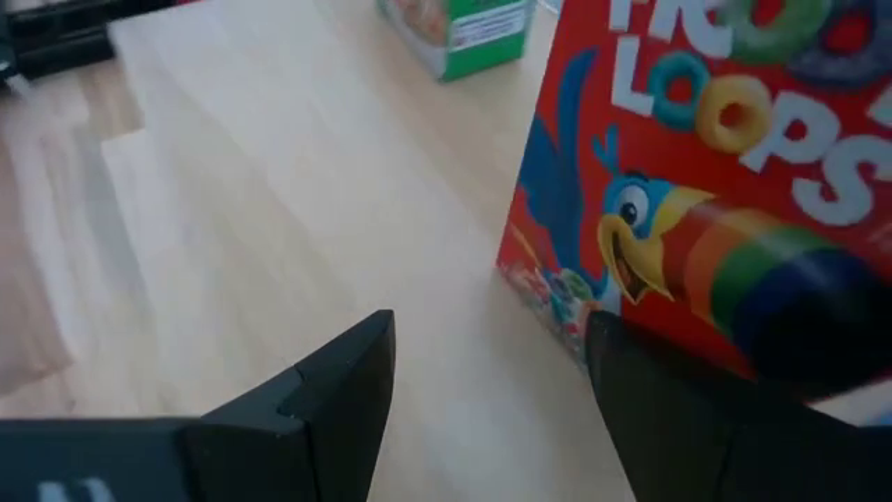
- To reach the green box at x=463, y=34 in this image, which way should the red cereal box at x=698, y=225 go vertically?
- up
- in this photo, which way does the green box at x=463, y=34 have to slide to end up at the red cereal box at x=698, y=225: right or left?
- right
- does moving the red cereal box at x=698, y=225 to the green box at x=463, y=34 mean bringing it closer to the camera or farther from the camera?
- farther
